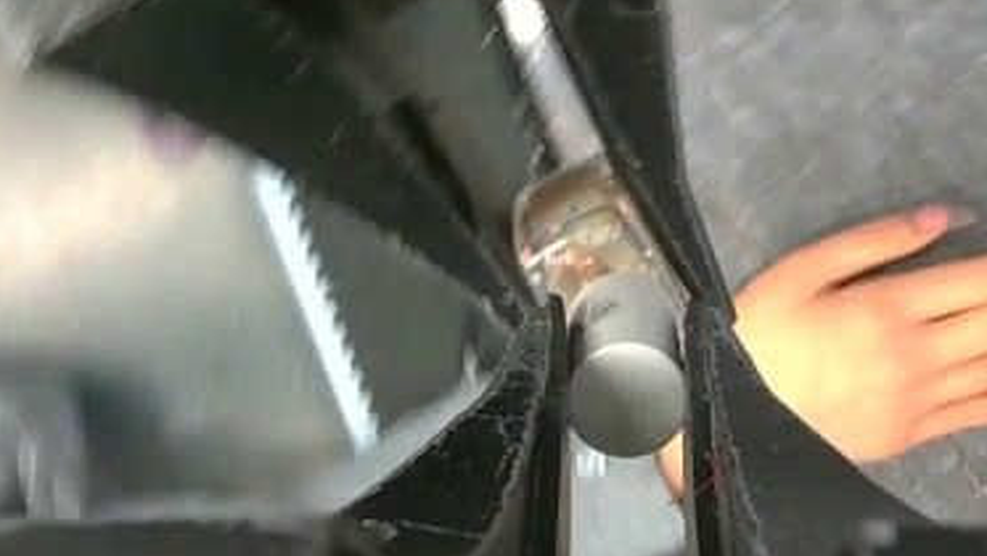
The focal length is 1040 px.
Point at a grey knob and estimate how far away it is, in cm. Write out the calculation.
Location: (625, 332)
Opposite edges: (572, 365), (678, 365)
Apparent size = 678 − 572 = 106 px
True size ≈ 1.2 cm
Depth = focal length × true size / apparent size = 1040 × 1.2 / 106 = 11.8 cm
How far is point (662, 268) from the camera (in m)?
0.17
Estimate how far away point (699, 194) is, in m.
0.43
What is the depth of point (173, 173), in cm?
47.3
